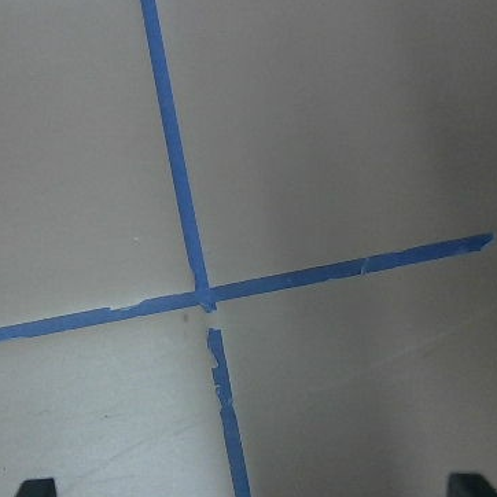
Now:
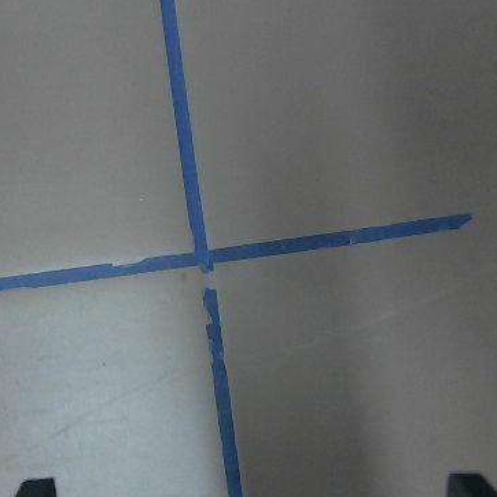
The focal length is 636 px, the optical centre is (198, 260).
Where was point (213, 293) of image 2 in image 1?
[217, 333]
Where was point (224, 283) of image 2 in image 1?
[228, 322]
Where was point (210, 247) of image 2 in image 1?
[211, 285]
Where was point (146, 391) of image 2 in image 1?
[152, 444]
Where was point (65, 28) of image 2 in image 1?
[52, 70]
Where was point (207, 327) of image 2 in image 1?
[213, 371]
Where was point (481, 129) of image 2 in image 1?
[496, 142]
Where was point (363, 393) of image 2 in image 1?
[389, 436]
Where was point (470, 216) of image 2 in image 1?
[491, 235]
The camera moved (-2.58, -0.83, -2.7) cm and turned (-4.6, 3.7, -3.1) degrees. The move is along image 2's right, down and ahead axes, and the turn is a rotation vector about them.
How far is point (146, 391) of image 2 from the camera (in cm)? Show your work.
Same point in image 1: (152, 444)
Lens distortion: small
With the camera's turn undone = (152, 444) rotated by (4.6, -3.7, 3.1) degrees = (103, 387)
Shift in x = 103 - 146 = -43 px
Pixels from centre = 103 - 198 = -95 px
Depth = (focal length * move right - pixels from centre * move ahead) / shift = (636 * (-2.58) - (-95) * (-2.7)) / (-43) = (-1640.88 - 256.5) / (-43) = -1897.38 / (-43) = 44.1 cm
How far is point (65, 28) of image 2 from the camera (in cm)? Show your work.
Same point in image 1: (52, 70)
Lens distortion: small
With the camera's turn undone = (52, 70) rotated by (4.6, -3.7, 3.1) degrees = (16, 0)
Shift in x = 16 - 65 = -49 px
Pixels from centre = 16 - 198 = -182 px
Depth = (focal length * move right - pixels from centre * move ahead) / shift = (636 * (-2.58) - (-182) * (-2.7)) / (-49) = (-1640.88 - 491.4) / (-49) = -2132.28 / (-49) = 43.5 cm
